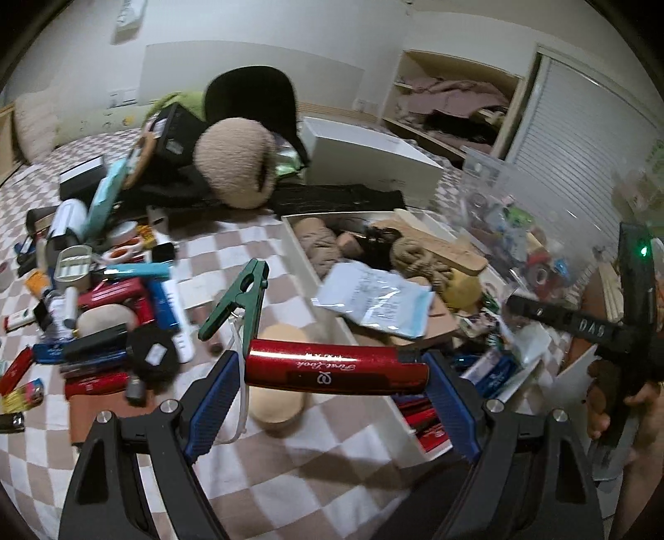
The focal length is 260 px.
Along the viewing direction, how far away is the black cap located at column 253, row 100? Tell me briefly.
The black cap located at column 253, row 100 is at a depth of 13.2 in.
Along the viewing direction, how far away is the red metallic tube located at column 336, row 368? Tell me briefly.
The red metallic tube located at column 336, row 368 is at a depth of 4.1 in.
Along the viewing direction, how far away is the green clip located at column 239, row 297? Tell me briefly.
The green clip located at column 239, row 297 is at a depth of 4.8 in.
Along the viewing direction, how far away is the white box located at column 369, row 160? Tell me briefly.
The white box located at column 369, row 160 is at a depth of 18.3 in.
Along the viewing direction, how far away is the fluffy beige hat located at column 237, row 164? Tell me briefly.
The fluffy beige hat located at column 237, row 164 is at a depth of 12.4 in.
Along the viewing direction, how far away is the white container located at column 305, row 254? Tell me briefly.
The white container located at column 305, row 254 is at a depth of 11.0 in.
